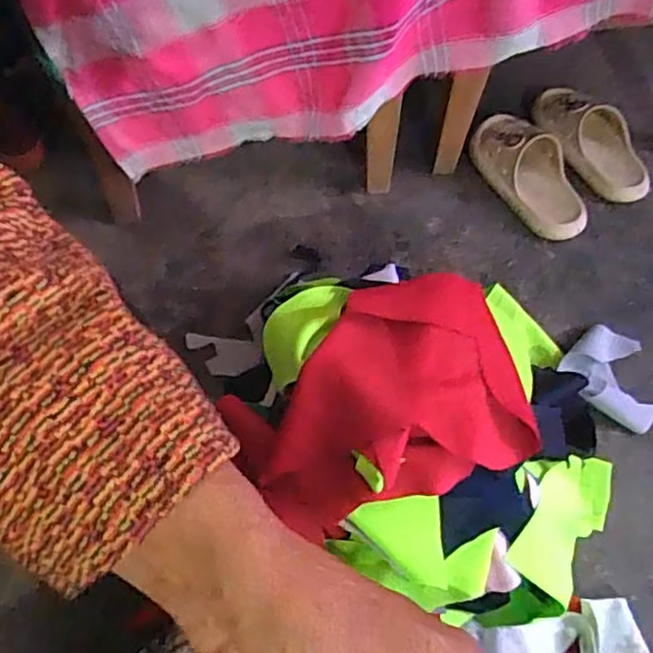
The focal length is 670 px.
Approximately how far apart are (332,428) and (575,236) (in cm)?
53.8

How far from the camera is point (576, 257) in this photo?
35.36 inches

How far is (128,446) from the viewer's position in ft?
0.699

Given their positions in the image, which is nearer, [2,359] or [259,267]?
[2,359]

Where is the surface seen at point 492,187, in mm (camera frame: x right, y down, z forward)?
(230, -192, 939)

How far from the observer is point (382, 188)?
3.090 feet

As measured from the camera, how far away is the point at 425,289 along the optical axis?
58.8 cm

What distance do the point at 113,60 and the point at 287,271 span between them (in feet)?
1.053

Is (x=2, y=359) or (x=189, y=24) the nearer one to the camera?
(x=2, y=359)

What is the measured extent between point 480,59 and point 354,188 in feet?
0.980

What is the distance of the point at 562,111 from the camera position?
98.5 cm

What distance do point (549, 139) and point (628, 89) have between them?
0.232 m

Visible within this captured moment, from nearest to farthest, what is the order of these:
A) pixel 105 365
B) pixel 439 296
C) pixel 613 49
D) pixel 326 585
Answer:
pixel 326 585 < pixel 105 365 < pixel 439 296 < pixel 613 49

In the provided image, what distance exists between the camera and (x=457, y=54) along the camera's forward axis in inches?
27.08

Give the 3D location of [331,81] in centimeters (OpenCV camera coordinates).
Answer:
(0.5, -25.7, 70.7)

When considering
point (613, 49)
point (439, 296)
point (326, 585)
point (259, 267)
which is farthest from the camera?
point (613, 49)

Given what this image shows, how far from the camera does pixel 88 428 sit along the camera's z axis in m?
0.214

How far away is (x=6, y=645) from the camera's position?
24.41 inches

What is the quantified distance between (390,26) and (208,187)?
0.401 metres

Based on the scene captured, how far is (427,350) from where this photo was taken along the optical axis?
1.810ft

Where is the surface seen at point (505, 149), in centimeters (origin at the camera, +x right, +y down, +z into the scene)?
(24.5, -24.1, 92.8)

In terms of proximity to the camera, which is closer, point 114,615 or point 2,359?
point 2,359

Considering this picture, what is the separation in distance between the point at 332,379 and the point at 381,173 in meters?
0.469
